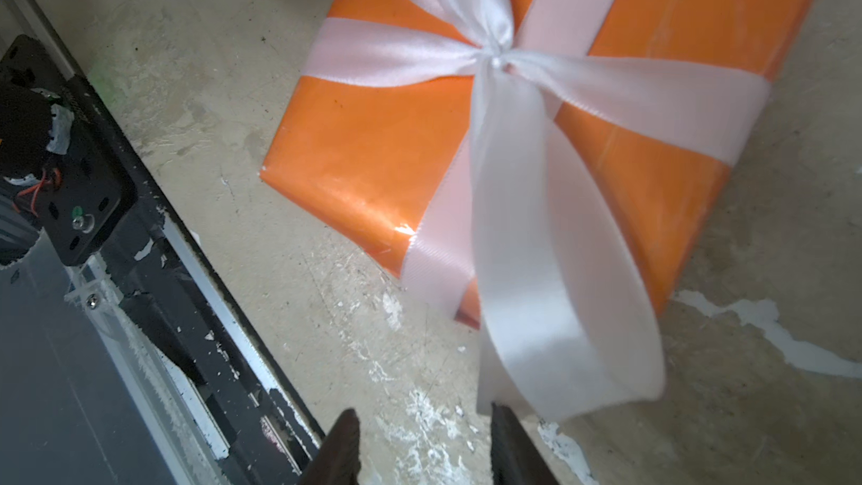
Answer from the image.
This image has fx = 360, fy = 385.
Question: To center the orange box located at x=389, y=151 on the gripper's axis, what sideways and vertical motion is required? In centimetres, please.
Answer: Move the gripper 1.1 centimetres to the left and 5.7 centimetres up.

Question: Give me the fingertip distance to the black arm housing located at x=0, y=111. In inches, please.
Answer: 13.2 inches, roughly.

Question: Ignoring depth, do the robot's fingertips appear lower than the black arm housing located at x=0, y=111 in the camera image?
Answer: Yes.

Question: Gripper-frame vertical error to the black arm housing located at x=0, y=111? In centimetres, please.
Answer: Move the gripper 4.6 centimetres up.

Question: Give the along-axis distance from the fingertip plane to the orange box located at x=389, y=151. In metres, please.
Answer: About 0.047 metres.

